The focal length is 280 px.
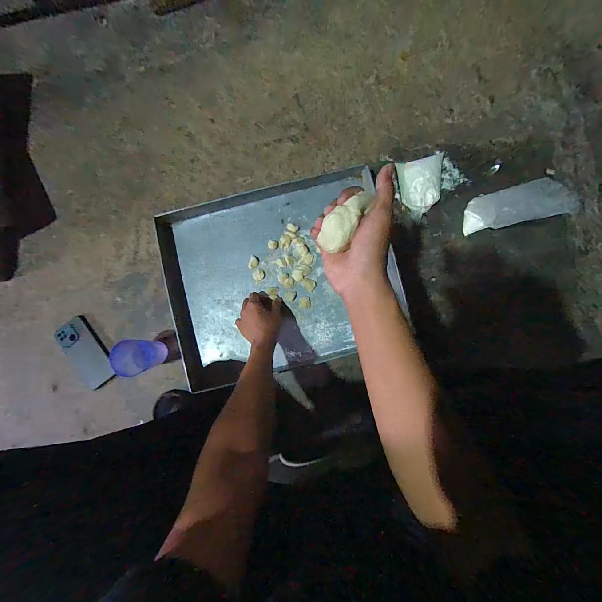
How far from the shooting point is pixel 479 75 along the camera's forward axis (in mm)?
764

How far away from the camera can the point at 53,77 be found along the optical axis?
2.468 feet

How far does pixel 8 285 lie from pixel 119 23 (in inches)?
29.29

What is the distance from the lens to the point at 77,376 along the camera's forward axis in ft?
2.259

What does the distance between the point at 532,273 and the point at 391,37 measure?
721 mm

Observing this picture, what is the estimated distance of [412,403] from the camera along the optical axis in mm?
281

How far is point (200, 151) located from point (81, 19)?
17.82 inches

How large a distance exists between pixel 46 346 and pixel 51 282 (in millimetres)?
161

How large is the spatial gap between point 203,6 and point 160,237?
2.117 ft

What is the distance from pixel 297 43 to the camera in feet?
2.540

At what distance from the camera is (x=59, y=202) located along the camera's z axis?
28.38 inches

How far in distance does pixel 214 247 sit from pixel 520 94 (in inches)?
35.00

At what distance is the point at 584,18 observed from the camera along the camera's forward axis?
0.789 meters

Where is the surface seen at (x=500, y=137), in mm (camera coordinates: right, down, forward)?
(519, -425, 739)

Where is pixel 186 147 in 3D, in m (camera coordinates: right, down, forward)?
(-0.298, -0.399, 0.739)

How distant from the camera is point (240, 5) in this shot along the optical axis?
29.79 inches

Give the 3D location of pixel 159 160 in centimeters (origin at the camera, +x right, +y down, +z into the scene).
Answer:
(-36.5, -36.4, 73.2)

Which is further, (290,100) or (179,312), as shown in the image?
(290,100)

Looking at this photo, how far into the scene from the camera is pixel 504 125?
742mm

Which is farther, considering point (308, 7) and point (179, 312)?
point (308, 7)

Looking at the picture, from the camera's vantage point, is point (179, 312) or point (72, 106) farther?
point (72, 106)
